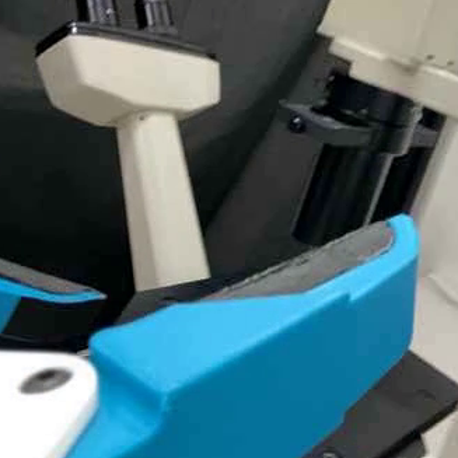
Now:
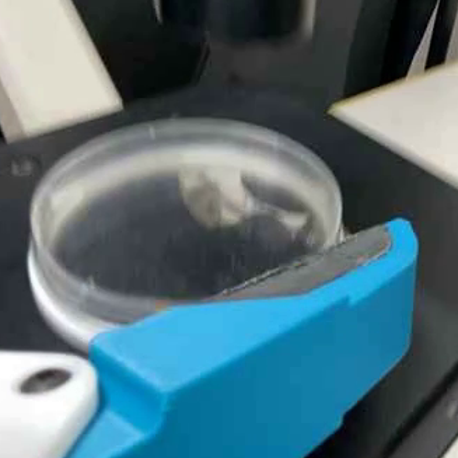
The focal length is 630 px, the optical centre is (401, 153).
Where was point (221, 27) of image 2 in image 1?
[321, 243]
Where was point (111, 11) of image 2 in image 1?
hidden
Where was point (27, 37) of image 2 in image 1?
[172, 230]
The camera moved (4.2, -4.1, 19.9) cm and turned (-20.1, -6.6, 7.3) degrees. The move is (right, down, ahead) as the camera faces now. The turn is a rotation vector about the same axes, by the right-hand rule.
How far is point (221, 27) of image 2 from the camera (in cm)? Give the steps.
Match in image 1: (321, 243)
Lens distortion: small
Corrected for the turn = (321, 243) rotated by (20.1, 6.6, -7.3) degrees = (392, 25)
Disparity in x = 392 - 221 = 171 px
Pixels from centre = 392 - 401 = -9 px
Depth = (focal length * move right - pixels from centre * move ahead) / disparity = (630 * 4.2 - (-9) * 19.9) / 171 = (2646 - (-179.1)) / 171 = 2825.1 / 171 = 16.5 cm
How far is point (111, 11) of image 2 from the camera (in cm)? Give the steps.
Match in image 1: hidden, so can't triangulate
Depth by eye ≈ 62.6 cm
